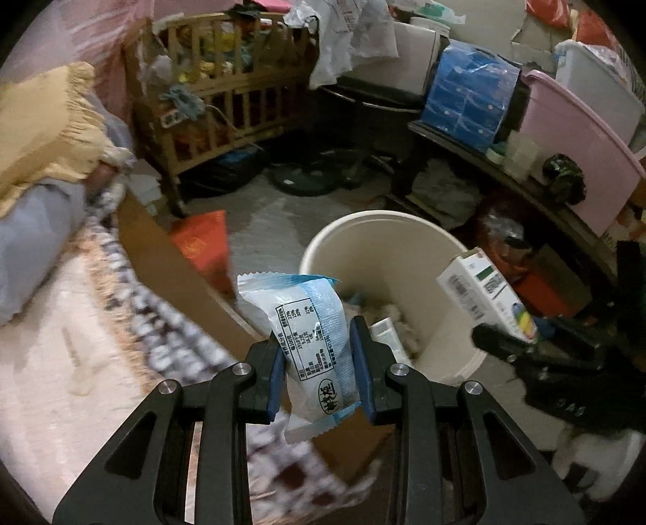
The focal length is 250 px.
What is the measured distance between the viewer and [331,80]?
29.19 inches

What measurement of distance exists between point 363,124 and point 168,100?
38.09 inches

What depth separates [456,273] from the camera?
0.156m

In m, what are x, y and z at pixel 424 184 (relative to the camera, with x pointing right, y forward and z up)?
(0.423, 0.907, 0.321)

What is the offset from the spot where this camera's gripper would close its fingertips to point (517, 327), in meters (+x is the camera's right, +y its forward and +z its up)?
(0.147, 0.007, -0.012)

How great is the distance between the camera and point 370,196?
3.849 feet

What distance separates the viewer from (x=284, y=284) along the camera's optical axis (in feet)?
0.371

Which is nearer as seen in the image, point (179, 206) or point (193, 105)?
point (193, 105)

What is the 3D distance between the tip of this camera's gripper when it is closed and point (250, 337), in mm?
130

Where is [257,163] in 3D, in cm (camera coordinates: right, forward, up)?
(-30.0, 110.8, 48.5)

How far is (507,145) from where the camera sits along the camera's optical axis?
1.976 ft

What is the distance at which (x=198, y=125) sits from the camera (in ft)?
2.560

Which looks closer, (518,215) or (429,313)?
(429,313)

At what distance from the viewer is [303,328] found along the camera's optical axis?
10.0 centimetres

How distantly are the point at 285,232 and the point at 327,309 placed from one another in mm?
882

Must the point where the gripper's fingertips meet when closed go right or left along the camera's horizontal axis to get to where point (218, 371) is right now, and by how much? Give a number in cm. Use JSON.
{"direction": "left", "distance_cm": 8.9}

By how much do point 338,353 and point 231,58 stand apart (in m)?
1.050

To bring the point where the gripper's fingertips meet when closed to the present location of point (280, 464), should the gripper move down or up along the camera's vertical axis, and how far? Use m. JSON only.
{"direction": "down", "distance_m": 0.128}

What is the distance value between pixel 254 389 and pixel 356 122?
1391 millimetres

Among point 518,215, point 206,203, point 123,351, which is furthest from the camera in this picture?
point 206,203

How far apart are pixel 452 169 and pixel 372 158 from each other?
504mm

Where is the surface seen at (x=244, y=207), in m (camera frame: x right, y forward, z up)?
(-0.326, 1.034, 0.245)

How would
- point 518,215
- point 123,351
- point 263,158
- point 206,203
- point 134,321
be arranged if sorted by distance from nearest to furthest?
point 123,351 < point 134,321 < point 518,215 < point 206,203 < point 263,158

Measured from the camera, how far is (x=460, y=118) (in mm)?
646

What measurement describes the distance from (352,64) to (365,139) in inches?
19.51

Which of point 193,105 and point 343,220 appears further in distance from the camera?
point 193,105

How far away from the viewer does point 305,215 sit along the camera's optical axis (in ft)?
3.391
